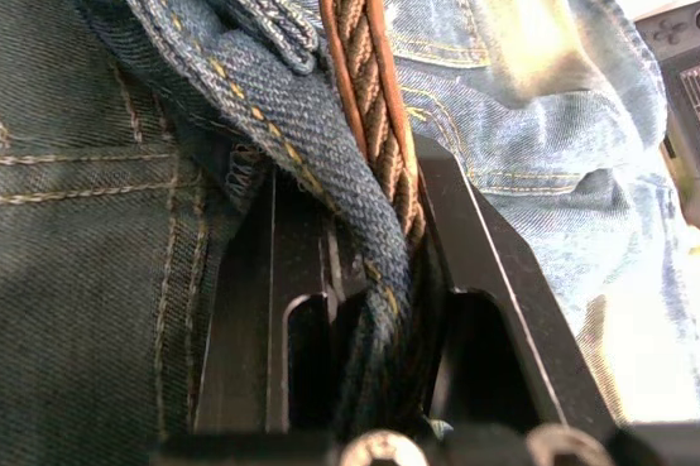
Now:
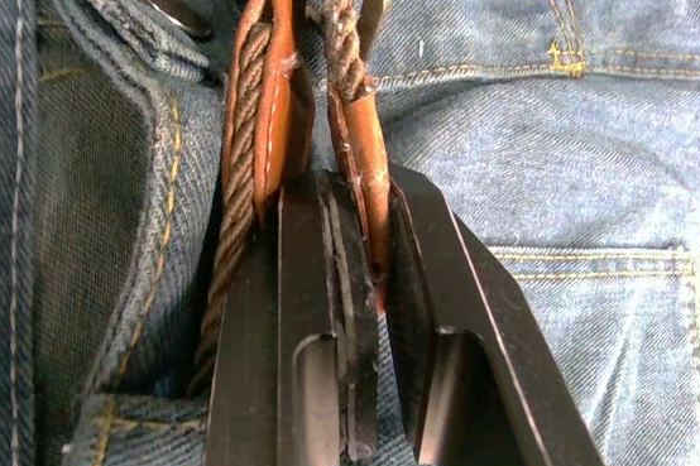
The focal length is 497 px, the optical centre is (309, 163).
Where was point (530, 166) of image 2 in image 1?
hidden
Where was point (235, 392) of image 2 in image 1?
on the gripper
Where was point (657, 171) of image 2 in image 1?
hidden
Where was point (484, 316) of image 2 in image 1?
on the gripper
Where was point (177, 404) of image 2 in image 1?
on the gripper
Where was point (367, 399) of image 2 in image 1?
on the gripper
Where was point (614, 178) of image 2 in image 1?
hidden
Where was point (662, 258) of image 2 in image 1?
hidden
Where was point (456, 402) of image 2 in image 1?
on the gripper
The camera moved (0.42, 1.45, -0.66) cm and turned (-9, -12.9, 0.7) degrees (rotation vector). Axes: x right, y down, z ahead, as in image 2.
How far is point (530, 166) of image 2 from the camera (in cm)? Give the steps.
Match in image 1: hidden, so can't triangulate
Depth by eye: about 14.5 cm
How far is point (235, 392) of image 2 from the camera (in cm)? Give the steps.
Match in image 1: it moves with the camera, so can't triangulate
Depth by eye: about 5.5 cm
